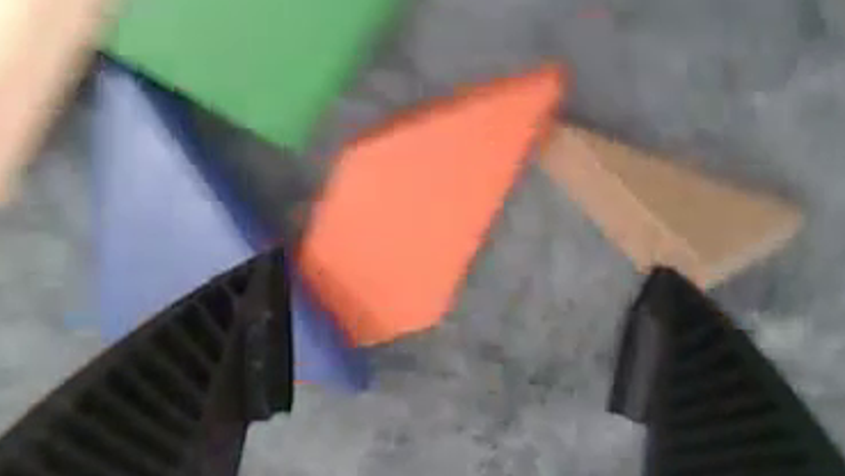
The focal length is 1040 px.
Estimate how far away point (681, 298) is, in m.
0.12
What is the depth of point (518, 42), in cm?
16.0
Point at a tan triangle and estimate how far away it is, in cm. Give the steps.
Location: (678, 209)
Edge pixels: (549, 175), (771, 255)
Size in the image = √((771 − 549)² + (255 − 175)²) = 236 px
Real size ≈ 3.6 cm
Distance = focal length × real size ÷ size in the image = 1040 × 3.6 ÷ 236 = 15.9 cm
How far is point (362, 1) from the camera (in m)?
0.15
